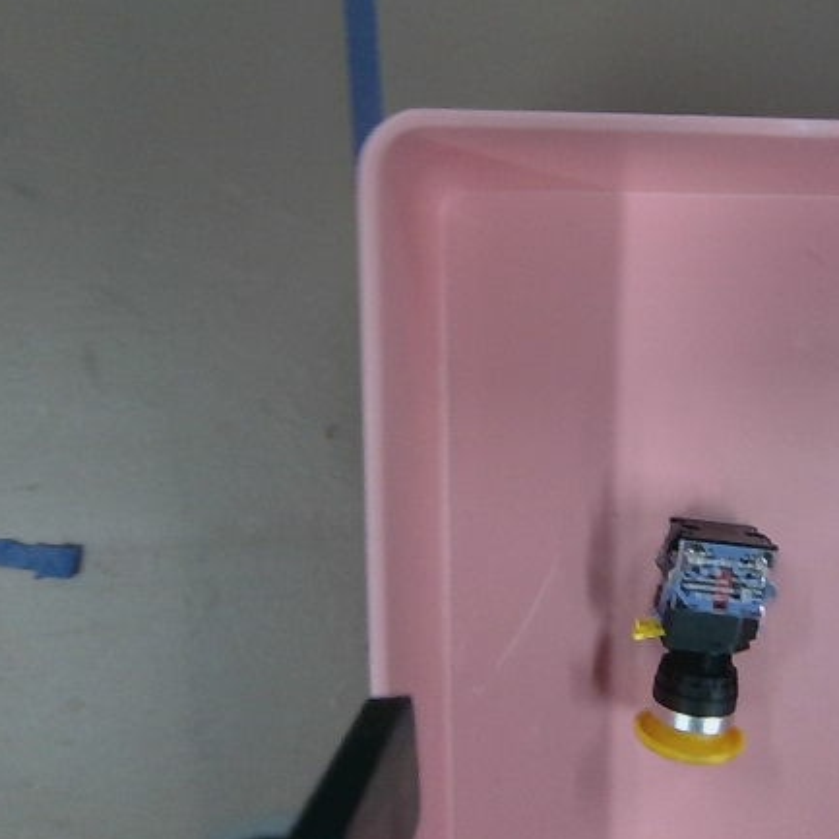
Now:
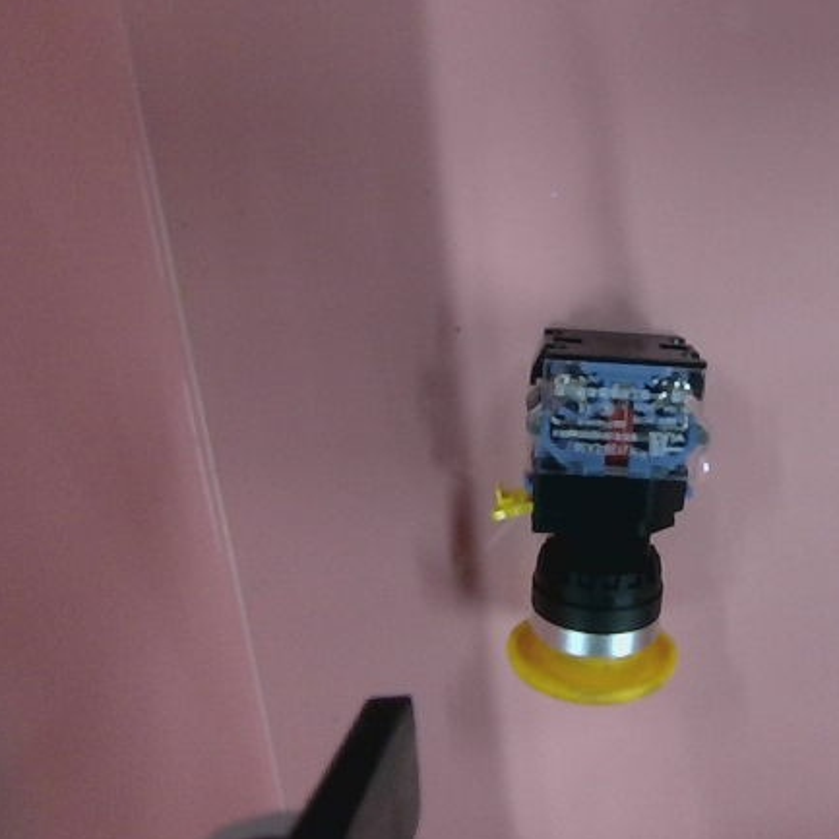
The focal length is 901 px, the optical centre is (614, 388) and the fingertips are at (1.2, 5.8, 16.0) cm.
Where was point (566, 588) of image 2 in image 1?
[680, 685]
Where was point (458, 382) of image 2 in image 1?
[612, 550]
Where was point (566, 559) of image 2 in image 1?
[682, 666]
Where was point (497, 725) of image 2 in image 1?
[609, 789]
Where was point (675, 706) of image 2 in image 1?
[736, 777]
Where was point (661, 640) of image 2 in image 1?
[732, 729]
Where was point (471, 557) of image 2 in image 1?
[606, 669]
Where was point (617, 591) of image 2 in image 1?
[714, 689]
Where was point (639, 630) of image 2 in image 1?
[723, 717]
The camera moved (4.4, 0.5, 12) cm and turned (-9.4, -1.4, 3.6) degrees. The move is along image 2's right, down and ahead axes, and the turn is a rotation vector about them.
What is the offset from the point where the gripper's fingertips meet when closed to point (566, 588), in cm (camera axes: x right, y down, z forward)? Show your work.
Match in image 1: (680, 685)
Lens distortion: small
Corrected for the turn = (680, 685) rotated by (9.4, 1.4, -3.6) degrees = (713, 524)
Shift in x = 713 - 566 = 147 px
Pixels from centre = 713 - 614 = 99 px
Depth = (focal length × move right - pixels from centre × move ahead) / shift = (901 × 4.4 - 99 × 12) / 147 = (3964.4 - 1188) / 147 = 2776.4 / 147 = 18.9 cm
Right of the camera = (x - centre x) × depth / focal length = (566 - 614) × 18.9 / 901 = -1.0 cm
Down from the camera = (y - centre y) × depth / focal length = (588 - 388) × 18.9 / 901 = 4.2 cm
From the fingertips = (right, down, depth) - fingertips = (-1.0, 4.2, 18.9) - (1.2, 5.8, 16.0) = (-2.2, -1.6, 2.9) cm
Is that point where the fingertips would close? no
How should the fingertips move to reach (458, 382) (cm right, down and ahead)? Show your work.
Match in image 1: (612, 550)
Lens distortion: small
Corrected for the turn = (612, 550) rotated by (9.4, 1.4, -3.6) degrees = (639, 400)
Shift in x = 639 - 458 = 181 px
Pixels from centre = 639 - 614 = 25 px
Depth = (focal length × move right - pixels from centre × move ahead) / shift = (901 × 4.4 - 25 × 12) / 181 = (3964.4 - 300) / 181 = 3664.4 / 181 = 20.2 cm
Right of the camera = (x - centre x) × depth / focal length = (458 - 614) × 20.2 / 901 = -3.5 cm
Down from the camera = (y - centre y) × depth / focal length = (382 - 388) × 20.2 / 901 = -0.1 cm
From the fingertips = (right, down, depth) - fingertips = (-3.5, -0.1, 20.2) - (1.2, 5.8, 16.0) = (-4.7, -5.9, 4.2) cm
Is that point where the fingertips would close? no
